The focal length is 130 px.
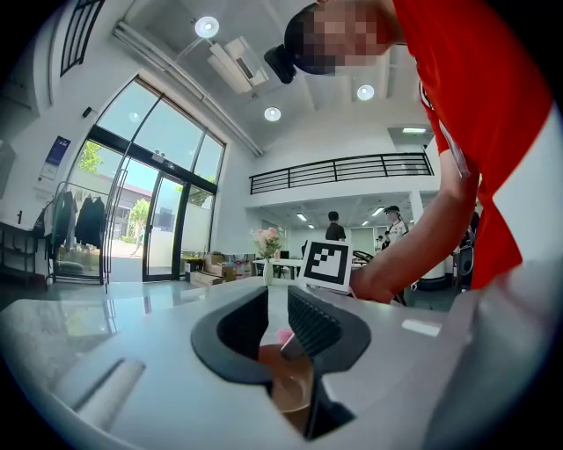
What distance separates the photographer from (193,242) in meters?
3.191

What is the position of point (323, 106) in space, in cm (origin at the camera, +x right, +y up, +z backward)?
(183.1, 464.3, -419.6)

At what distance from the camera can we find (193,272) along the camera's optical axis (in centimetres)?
275.6

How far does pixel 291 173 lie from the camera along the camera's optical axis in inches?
176.69

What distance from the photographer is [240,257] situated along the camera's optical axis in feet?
12.727

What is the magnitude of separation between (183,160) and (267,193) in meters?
2.827

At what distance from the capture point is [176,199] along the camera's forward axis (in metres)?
2.778

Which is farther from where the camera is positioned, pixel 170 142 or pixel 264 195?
pixel 264 195

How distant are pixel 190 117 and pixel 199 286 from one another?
179.66 inches

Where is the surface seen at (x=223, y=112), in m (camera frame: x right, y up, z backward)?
(-1.658, 3.313, -3.189)

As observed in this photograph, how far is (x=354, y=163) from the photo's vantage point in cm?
362.3

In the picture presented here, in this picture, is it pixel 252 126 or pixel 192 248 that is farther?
pixel 252 126

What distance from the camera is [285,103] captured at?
13.101 ft

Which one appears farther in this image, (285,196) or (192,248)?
(285,196)

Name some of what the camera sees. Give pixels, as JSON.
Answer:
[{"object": "bowl", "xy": [291, 391]}]

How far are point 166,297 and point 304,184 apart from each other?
4.514 m

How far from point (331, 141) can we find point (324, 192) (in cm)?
198.9

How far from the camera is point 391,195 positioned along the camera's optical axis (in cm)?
320.9
